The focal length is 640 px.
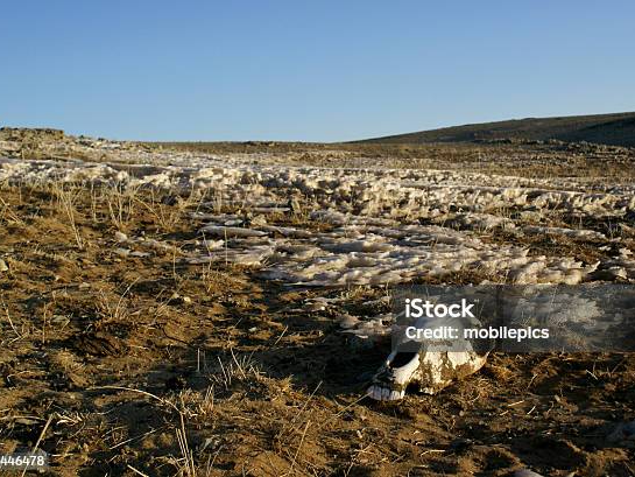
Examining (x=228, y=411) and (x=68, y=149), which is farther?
(x=68, y=149)

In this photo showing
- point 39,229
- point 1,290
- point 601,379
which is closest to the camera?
point 601,379

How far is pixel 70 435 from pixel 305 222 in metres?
4.99

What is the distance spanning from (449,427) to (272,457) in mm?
1009

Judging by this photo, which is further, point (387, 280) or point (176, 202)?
point (176, 202)

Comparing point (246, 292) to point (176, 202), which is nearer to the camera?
point (246, 292)

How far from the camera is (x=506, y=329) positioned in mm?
4387

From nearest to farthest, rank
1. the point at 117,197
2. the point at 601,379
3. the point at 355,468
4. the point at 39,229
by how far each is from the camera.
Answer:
the point at 355,468
the point at 601,379
the point at 39,229
the point at 117,197

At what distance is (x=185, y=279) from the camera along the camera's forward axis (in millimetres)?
5248

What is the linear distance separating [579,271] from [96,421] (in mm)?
4529

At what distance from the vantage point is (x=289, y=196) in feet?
31.1

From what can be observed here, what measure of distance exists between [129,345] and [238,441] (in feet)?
4.31

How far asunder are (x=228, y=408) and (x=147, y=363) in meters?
0.79

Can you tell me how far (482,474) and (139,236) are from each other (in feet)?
15.1

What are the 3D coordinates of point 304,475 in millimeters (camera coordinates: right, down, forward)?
(-56, 1031, 2810)

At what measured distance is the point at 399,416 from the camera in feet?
11.2

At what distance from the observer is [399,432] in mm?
3252

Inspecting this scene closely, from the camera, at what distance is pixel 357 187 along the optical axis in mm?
9945

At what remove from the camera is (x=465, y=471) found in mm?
2922

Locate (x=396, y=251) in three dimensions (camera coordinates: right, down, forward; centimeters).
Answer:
(80, 13, 650)

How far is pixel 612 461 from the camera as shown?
2977 mm

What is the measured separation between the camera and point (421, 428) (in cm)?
331

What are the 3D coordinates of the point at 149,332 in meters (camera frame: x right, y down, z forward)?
(-1.10, 0.62, 4.23)
